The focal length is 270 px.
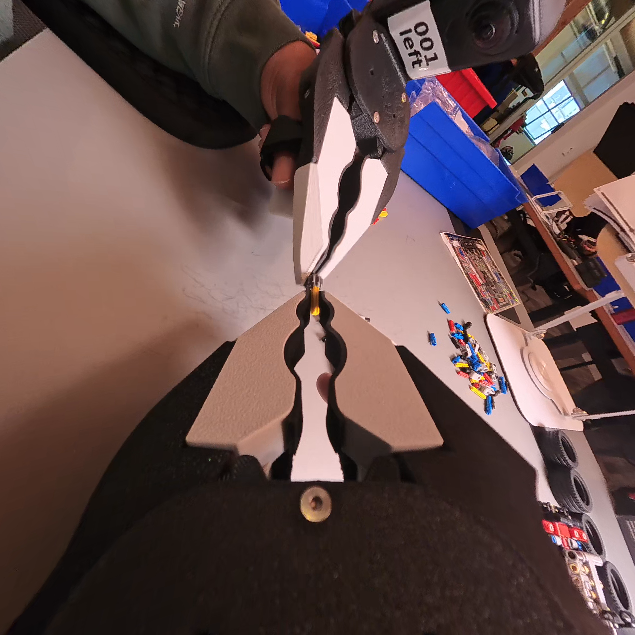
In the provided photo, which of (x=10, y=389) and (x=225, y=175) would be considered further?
(x=225, y=175)

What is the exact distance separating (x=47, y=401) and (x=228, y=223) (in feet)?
0.510

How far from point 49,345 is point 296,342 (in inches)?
4.62

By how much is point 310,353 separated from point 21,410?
0.149 m

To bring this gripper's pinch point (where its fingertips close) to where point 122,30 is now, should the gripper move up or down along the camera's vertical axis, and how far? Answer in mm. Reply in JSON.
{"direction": "up", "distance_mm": 200}

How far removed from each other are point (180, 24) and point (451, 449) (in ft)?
0.981

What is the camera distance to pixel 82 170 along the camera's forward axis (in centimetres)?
16.6

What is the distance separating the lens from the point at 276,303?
20.5 centimetres

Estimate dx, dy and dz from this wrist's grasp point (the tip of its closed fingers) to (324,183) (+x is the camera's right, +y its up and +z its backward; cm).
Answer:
(0.4, 5.9, 0.6)

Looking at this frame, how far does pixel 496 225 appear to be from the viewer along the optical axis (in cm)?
357.0

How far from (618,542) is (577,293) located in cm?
176.8

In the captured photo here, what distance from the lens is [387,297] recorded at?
293mm

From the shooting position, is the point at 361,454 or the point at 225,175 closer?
the point at 361,454

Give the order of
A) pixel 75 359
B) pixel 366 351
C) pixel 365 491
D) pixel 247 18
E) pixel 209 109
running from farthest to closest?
pixel 209 109 > pixel 247 18 > pixel 75 359 > pixel 366 351 > pixel 365 491

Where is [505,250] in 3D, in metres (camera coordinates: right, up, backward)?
(1.389, 0.492, -1.968)

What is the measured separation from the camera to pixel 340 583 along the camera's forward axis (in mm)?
41

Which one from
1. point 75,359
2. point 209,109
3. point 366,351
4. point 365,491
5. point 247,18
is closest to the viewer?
point 365,491

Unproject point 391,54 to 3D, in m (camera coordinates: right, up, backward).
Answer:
(0.046, 0.164, -0.166)

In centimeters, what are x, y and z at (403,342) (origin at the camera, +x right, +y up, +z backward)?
(8.9, -2.5, -27.5)

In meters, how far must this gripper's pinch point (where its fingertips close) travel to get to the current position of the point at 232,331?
0.065

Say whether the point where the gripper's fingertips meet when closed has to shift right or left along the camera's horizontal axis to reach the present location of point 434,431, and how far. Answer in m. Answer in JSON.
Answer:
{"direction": "right", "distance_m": 0.029}

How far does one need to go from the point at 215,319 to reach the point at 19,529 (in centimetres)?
11.5

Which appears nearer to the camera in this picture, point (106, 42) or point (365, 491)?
point (365, 491)

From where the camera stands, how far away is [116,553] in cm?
4.3

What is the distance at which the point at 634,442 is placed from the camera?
3.784 ft

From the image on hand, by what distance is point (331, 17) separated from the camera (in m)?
0.500

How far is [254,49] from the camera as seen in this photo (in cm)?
18.6
